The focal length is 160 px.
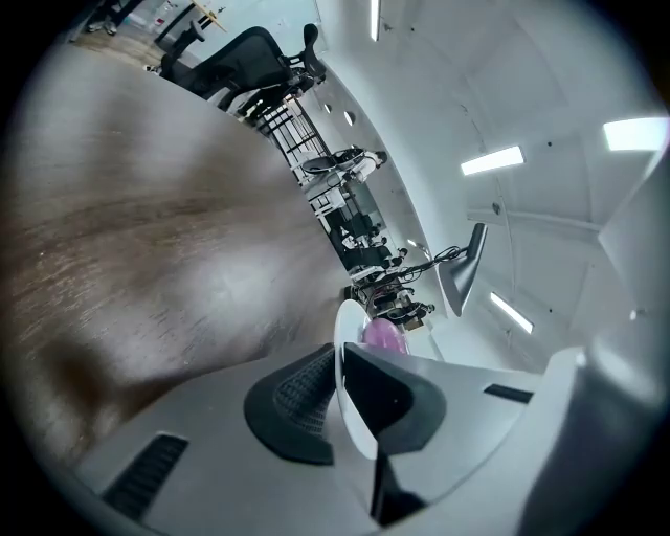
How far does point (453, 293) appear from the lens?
14.05 inches

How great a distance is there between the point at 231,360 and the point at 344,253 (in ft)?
7.349

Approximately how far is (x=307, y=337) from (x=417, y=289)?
4.834 meters

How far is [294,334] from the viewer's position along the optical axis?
197 millimetres

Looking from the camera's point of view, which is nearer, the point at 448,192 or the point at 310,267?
the point at 310,267

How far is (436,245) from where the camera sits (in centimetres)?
351.7

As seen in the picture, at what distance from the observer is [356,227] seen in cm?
307.9

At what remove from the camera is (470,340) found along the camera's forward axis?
3.158 metres

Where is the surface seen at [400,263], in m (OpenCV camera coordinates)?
(1.609, -0.089, 3.870)

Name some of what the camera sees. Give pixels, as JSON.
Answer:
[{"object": "eggplant", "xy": [384, 333]}]

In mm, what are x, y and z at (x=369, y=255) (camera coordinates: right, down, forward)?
(484, -165, 2372)

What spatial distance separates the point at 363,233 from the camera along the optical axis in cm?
318.1

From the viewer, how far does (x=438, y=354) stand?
3.402 meters

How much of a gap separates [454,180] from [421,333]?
13.442ft

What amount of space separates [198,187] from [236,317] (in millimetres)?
150

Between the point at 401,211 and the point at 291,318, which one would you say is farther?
the point at 401,211

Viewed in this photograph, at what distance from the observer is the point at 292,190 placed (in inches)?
17.67

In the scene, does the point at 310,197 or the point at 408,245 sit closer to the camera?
the point at 310,197
